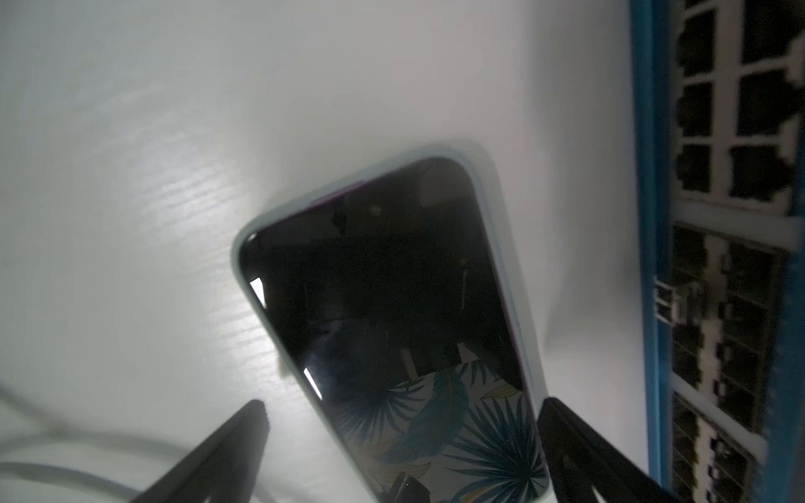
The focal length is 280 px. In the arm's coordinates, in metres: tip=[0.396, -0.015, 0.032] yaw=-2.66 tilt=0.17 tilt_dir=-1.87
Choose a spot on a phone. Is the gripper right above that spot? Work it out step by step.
Phone: pixel (370, 271)
Where the gripper would land: (399, 387)
Offset right in the picture: about -0.008 m
Offset up in the picture: about 0.043 m
Picture right, in the arm's axes = (cos(yaw), sin(yaw)) = (cos(-2.66), sin(-2.66)) = (-0.886, -0.463)
Picture up, in the arm's axes = (-sin(yaw), cos(yaw)) = (0.463, -0.886)
Move = offset right * picture right + offset up * picture up = -0.008 * (-0.886, -0.463) + 0.043 * (0.463, -0.886) = (0.027, -0.034) m
Target = tip + move = (0.396, -0.015) + (0.027, -0.034) = (0.423, -0.049) m
Distance to move = sqrt(0.027^2 + (-0.034)^2) = 0.043 m
Lined up (within 0.02 m)? 0.043 >= 0.02, so no
